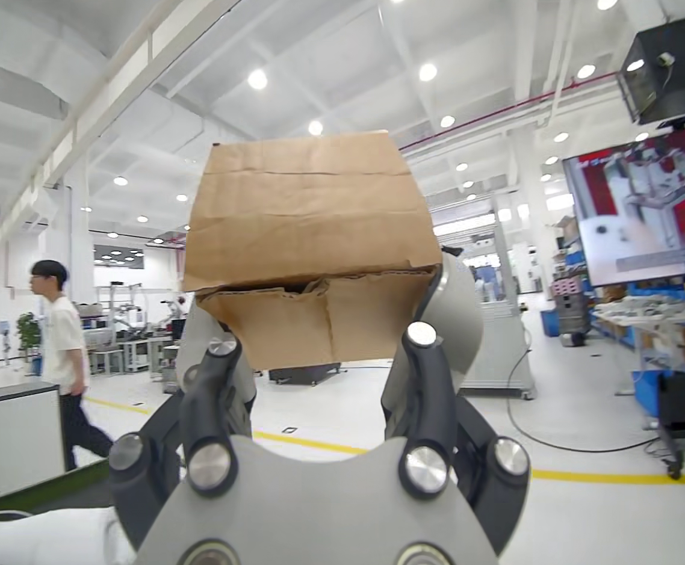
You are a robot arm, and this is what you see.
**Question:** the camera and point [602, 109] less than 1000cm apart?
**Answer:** yep

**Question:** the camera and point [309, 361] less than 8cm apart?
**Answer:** nope

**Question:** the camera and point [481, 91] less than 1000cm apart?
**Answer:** yep

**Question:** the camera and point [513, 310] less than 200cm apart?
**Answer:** nope

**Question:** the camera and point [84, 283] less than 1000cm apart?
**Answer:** yep

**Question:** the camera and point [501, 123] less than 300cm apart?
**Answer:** nope

